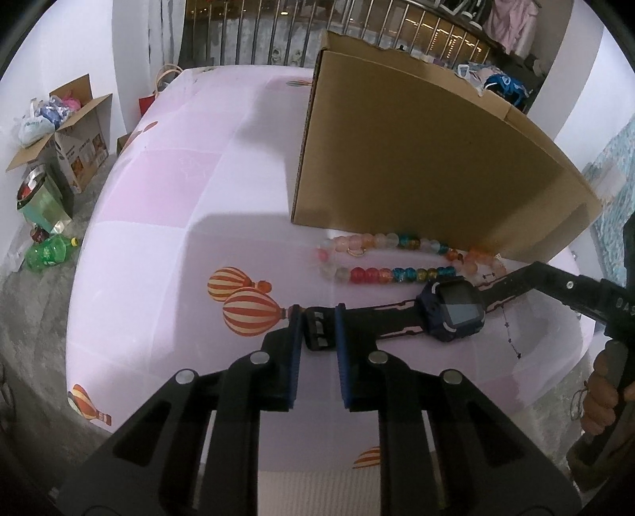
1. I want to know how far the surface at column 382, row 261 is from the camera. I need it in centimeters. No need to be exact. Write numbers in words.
sixteen centimetres
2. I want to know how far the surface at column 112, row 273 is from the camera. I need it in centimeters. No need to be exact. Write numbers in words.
twelve centimetres
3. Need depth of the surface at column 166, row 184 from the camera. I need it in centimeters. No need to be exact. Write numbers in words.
seventeen centimetres
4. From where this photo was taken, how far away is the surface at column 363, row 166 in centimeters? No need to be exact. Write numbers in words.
twelve centimetres
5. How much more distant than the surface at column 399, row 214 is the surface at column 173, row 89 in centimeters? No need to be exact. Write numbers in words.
fifteen centimetres
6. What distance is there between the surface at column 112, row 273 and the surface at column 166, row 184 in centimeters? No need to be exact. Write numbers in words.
nine centimetres
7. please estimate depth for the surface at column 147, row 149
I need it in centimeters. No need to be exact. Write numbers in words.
nineteen centimetres
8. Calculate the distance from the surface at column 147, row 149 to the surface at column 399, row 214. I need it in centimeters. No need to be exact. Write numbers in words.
twenty-five centimetres
